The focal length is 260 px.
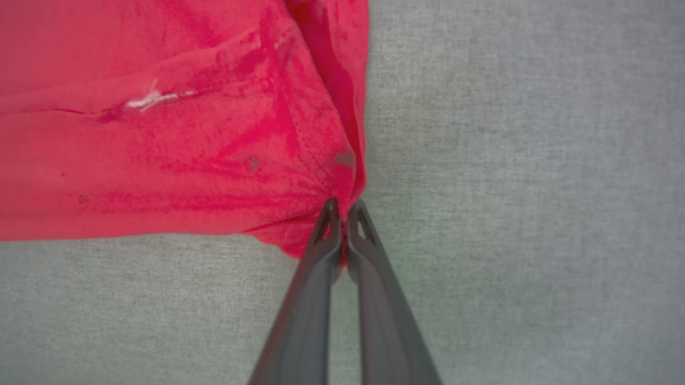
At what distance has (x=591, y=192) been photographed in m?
0.110

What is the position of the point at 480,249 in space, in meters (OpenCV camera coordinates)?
(0.061, 0.026, 0.113)

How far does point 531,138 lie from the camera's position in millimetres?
108

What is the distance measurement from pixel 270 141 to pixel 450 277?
0.317ft

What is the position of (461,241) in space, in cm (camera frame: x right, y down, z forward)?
(5.2, 2.2, 11.2)

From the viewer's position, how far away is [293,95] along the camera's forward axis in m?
0.104

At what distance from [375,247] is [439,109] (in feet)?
0.216

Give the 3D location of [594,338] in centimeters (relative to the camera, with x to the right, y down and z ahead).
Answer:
(12.2, 7.2, 11.8)

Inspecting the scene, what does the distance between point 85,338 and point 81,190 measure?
0.257ft

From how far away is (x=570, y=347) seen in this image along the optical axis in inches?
4.67

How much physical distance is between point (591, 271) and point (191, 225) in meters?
0.180

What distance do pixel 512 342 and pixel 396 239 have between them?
0.250ft

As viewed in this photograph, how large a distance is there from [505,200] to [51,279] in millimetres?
215

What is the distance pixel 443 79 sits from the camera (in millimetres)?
106

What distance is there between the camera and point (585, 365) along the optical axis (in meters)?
0.120

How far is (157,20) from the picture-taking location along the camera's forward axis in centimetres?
10.2

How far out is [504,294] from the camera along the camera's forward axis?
0.116 metres

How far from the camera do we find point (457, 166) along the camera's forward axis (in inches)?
4.29
